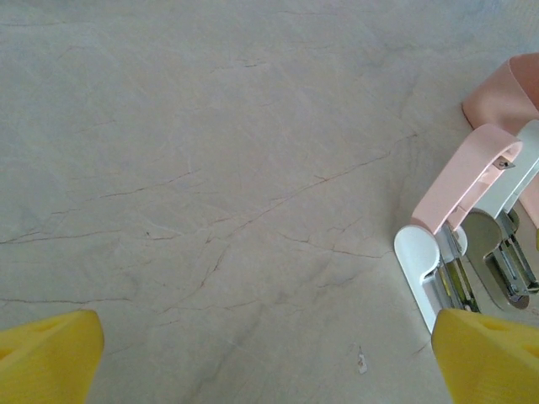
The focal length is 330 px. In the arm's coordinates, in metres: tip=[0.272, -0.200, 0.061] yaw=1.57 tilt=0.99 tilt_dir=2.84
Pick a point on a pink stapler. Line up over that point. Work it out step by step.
Pink stapler: pixel (431, 246)
Spot straight below the gripper: (219, 340)
Error right in the picture ≈ 0.097 m
Error up in the picture ≈ 0.044 m
Picture right, in the arm's axes = (cos(yaw), sin(yaw)) = (cos(1.57), sin(1.57)) = (0.001, 1.000)
Picture up, in the arm's axes = (-sin(yaw), cos(yaw)) = (-1.000, 0.001)
Move = error right * picture right + error up * picture up = 0.097 * (0.001, 1.000) + 0.044 * (-1.000, 0.001) = (-0.044, 0.097) m
Goal = tip + move = (0.272, -0.200) + (-0.044, 0.097) = (0.228, -0.103) m
Length of the move = sqrt((-0.044)^2 + 0.097^2) = 0.107 m
Already lined up (within 0.02 m)? 0.107 >= 0.02, so no
